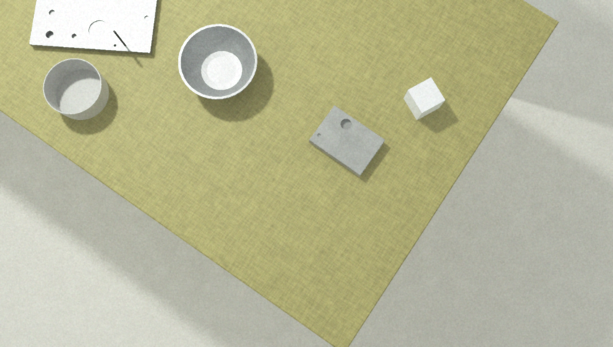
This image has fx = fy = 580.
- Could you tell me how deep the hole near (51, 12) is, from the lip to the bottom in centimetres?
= 0.5
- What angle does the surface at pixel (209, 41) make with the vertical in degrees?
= 37
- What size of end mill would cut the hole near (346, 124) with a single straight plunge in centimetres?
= 1.7
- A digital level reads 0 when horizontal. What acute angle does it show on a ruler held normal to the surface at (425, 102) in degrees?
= 90
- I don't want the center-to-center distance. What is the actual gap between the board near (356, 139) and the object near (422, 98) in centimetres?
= 6.5
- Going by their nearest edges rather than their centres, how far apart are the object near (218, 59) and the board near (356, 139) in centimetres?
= 12.6
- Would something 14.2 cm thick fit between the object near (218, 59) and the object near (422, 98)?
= yes
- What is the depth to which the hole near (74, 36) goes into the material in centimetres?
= 0.6
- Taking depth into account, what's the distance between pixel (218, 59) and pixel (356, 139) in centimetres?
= 25.9
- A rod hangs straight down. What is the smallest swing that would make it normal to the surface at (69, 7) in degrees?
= 0
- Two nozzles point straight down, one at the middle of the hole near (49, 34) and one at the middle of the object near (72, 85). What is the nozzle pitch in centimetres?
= 11.2
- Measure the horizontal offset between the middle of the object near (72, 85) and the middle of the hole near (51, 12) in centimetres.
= 14.6
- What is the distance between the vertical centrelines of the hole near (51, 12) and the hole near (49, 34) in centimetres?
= 3.8
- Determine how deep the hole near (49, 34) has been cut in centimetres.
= 1.0
